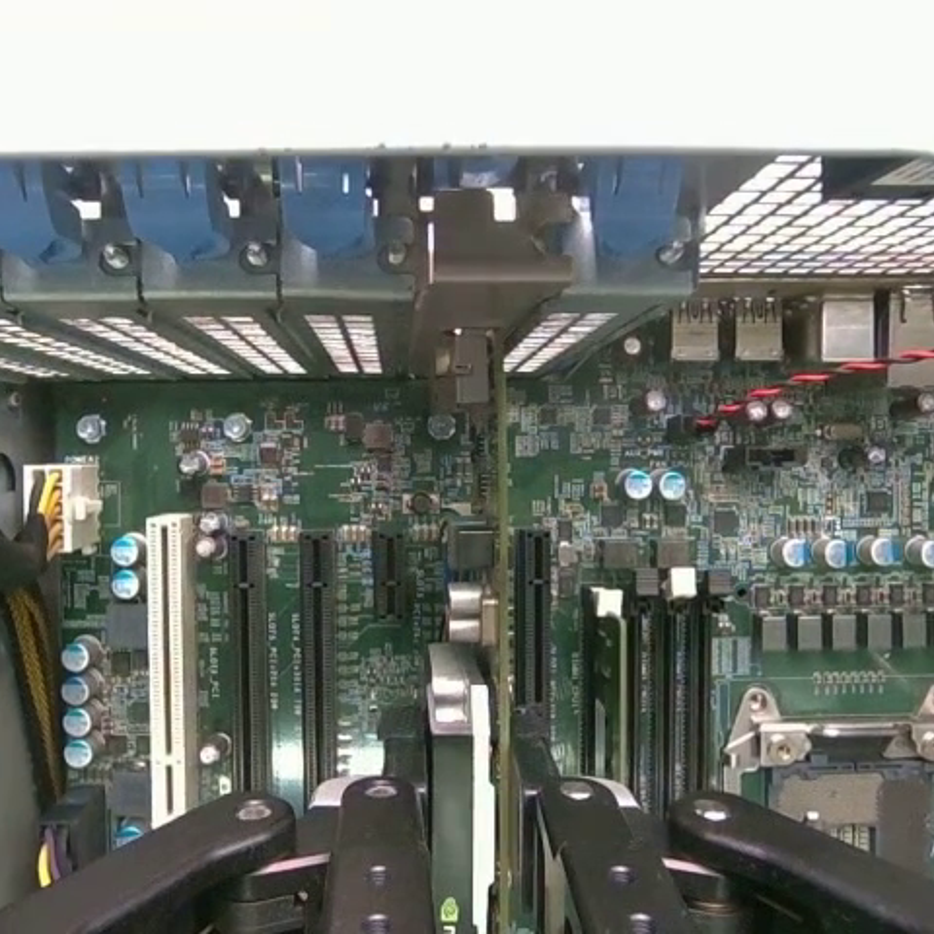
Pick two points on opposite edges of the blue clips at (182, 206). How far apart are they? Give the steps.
Real span ≈ 1.3 cm
Endpoints: (126, 218), (222, 198)
Apparent span = √((222 - 126)² + (218 - 198)²) = 98 px
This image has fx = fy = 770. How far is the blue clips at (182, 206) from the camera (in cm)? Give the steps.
Depth = focal length · real span / apparent span = 770 · 1.3 / 98 = 10.2 cm
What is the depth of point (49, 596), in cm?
21.1
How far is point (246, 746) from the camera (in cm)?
22.0
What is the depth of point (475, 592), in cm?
15.7
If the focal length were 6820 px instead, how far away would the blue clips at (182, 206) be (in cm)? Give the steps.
Depth = focal length · real span / apparent span = 6820 · 1.3 / 98 = 90.5 cm
